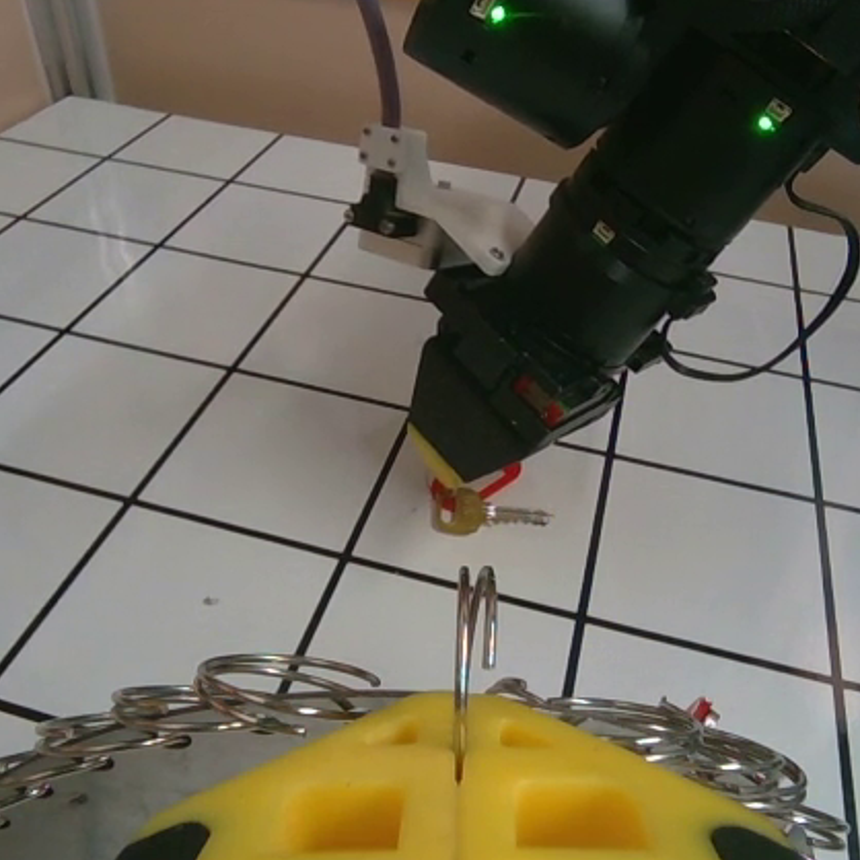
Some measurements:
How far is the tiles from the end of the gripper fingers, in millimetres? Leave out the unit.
337
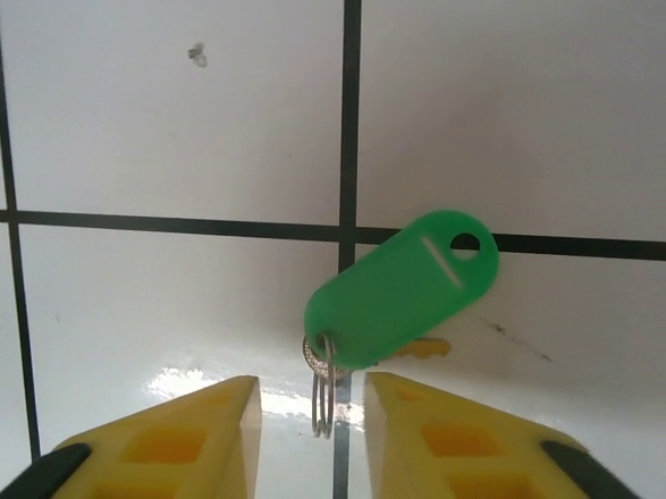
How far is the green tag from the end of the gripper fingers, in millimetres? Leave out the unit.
30
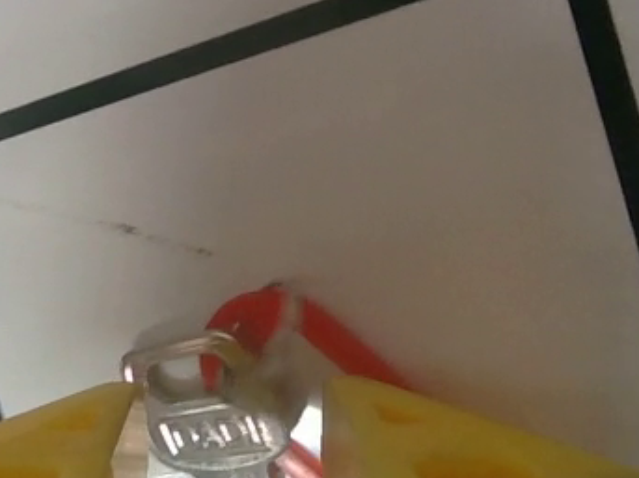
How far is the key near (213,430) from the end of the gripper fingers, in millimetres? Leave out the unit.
11
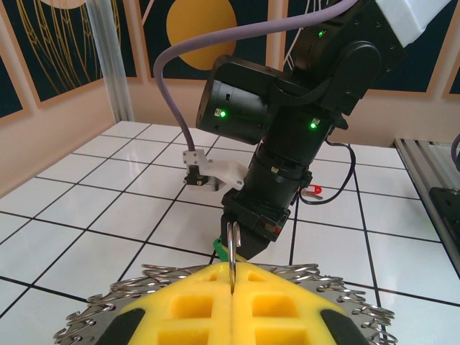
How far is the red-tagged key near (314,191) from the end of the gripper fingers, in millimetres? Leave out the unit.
423
